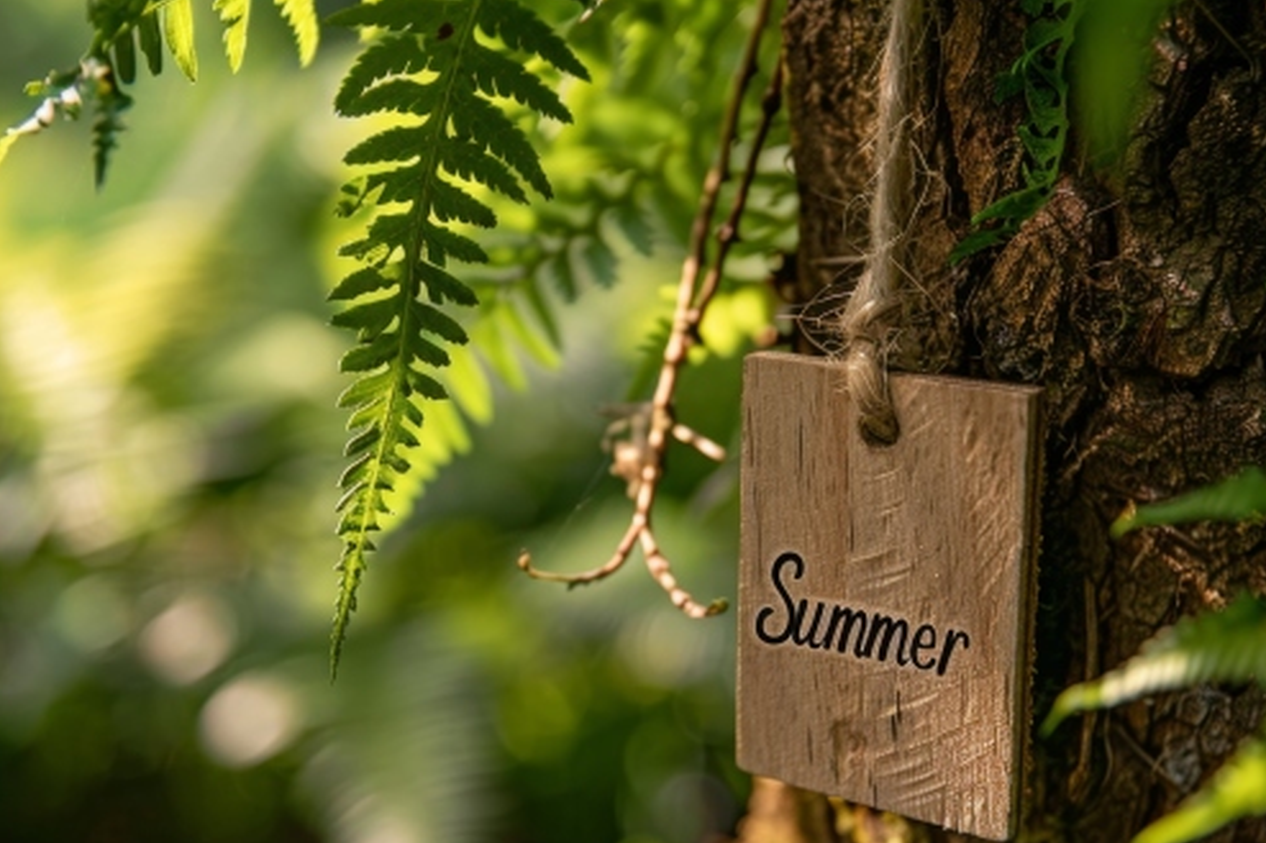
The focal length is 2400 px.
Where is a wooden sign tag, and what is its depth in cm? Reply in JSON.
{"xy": [887, 590], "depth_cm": 51.5}
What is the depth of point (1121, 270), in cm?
49.4
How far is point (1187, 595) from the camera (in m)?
0.50
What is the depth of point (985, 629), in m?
0.50
